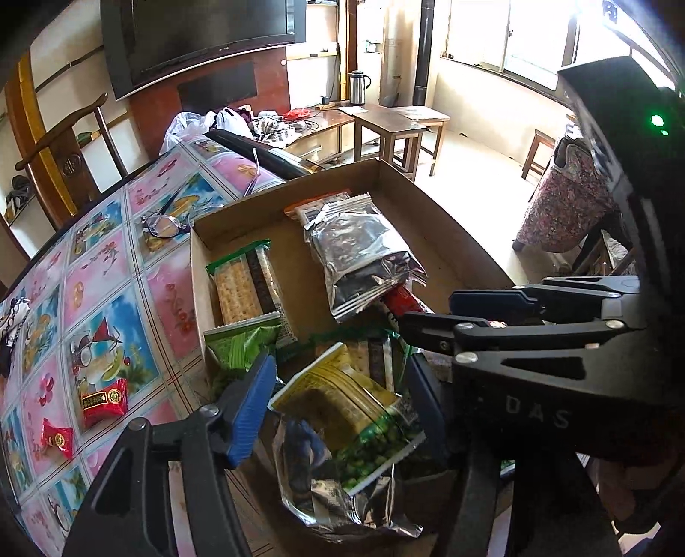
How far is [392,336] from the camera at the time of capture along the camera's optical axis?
0.17 metres

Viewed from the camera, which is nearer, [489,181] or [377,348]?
[377,348]

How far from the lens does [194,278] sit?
0.18 meters

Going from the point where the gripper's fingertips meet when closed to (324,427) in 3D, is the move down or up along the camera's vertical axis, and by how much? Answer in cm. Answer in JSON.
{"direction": "down", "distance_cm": 2.5}

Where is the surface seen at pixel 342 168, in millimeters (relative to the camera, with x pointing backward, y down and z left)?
(-247, -122, -1)

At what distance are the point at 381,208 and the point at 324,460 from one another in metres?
0.23

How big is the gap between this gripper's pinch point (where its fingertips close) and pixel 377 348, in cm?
3.6

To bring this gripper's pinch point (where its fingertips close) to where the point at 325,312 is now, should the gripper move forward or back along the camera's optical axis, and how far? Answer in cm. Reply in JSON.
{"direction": "forward", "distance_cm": 6.4}

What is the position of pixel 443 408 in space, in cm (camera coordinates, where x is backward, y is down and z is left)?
(-7.0, 3.7, -3.1)

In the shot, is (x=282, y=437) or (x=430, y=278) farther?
(x=430, y=278)

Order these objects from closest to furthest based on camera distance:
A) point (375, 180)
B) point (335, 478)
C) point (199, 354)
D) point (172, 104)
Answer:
point (335, 478), point (199, 354), point (375, 180), point (172, 104)

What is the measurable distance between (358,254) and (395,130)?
1275 mm

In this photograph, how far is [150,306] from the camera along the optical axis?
212 mm

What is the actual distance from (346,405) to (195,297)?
0.14 meters

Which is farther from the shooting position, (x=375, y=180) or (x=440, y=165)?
(x=440, y=165)

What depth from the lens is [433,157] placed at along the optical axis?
1.61 m

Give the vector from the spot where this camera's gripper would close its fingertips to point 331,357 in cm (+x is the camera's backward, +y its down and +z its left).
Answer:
(0.3, -0.1, 0.5)

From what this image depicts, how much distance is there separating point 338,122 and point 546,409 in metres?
1.89

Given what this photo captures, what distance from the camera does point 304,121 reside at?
1.44 m

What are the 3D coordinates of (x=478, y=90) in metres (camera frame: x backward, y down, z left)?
(-1.831, -2.001, -1.384)

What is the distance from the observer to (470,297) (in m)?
0.14

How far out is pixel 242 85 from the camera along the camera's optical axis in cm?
123.3

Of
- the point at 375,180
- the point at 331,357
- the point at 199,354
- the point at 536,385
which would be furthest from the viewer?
the point at 375,180

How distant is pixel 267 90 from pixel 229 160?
1.60m

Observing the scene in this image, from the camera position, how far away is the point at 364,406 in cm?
10.1

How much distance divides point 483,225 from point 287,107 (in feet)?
5.26

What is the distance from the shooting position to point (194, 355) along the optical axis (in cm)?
18.6
